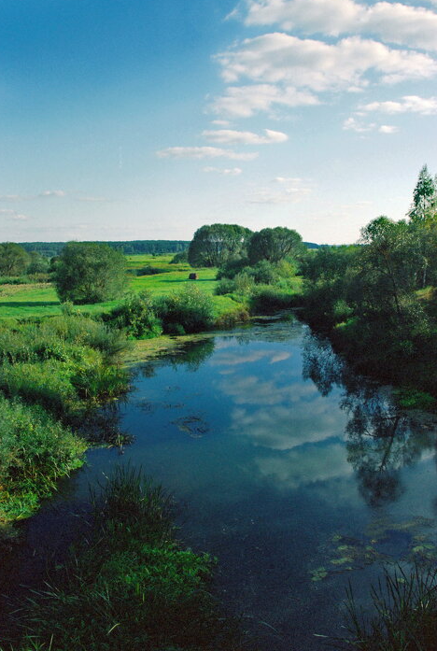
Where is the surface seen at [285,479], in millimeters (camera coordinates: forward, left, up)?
(11073, -1847, -4263)

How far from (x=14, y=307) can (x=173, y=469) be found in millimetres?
29322

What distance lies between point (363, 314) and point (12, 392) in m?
18.8

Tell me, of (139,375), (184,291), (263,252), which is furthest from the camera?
(263,252)

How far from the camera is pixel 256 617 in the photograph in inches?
253

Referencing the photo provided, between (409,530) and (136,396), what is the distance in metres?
12.7

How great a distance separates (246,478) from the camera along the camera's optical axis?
36.6 ft

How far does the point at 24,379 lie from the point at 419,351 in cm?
1745

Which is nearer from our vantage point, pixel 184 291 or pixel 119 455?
pixel 119 455

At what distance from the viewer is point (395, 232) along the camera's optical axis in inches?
830

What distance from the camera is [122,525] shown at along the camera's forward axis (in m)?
8.25

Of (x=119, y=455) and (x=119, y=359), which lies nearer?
(x=119, y=455)

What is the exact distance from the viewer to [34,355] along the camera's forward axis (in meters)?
17.9

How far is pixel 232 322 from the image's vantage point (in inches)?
1494

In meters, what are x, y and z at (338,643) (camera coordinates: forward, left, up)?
(5.91, -1.80, -4.78)

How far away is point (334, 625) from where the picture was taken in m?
6.24

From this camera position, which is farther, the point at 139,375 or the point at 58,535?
the point at 139,375

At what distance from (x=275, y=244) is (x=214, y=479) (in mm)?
70790

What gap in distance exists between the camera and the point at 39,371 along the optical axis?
53.5ft

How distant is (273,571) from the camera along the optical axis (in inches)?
296

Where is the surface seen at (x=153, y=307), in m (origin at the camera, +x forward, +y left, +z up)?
(32.54, 5.16, 1.40)

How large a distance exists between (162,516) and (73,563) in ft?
7.05

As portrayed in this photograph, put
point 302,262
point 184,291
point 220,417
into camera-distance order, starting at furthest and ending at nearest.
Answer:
point 302,262, point 184,291, point 220,417
